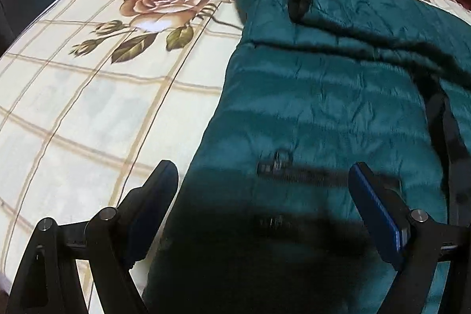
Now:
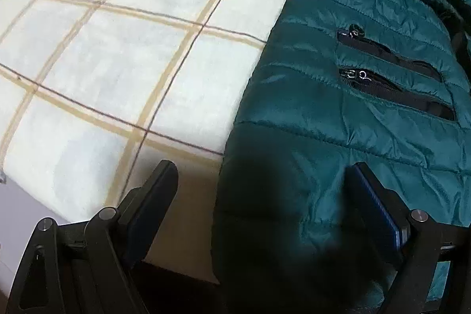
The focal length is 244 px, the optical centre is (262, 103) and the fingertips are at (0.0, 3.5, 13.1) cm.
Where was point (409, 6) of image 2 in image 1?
[368, 84]
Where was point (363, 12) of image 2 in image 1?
[301, 118]
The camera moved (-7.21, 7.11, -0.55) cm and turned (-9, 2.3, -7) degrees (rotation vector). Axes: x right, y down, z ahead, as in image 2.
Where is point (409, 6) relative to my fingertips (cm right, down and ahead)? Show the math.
Match in image 1: (368, 84)
Lens distortion: too large to triangulate
Depth by eye ≈ 23.5 cm
Right of the camera ≈ 17.4 cm
Down from the camera ≈ -11.4 cm
Offset = (right, down, depth) - fingertips = (17.4, -11.4, 23.5) - (0.0, 3.5, 13.1) = (17.4, -14.9, 10.4) cm
Between the fingers? no
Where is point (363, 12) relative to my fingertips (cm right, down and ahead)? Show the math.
Match in image 1: (301, 118)
Lens distortion: too large to triangulate
Depth by eye ≈ 20.5 cm
Right of the camera ≈ 9.5 cm
Down from the camera ≈ -8.6 cm
Offset = (right, down, depth) - fingertips = (9.5, -8.6, 20.5) - (0.0, 3.5, 13.1) = (9.5, -12.1, 7.4) cm
Between the fingers? no
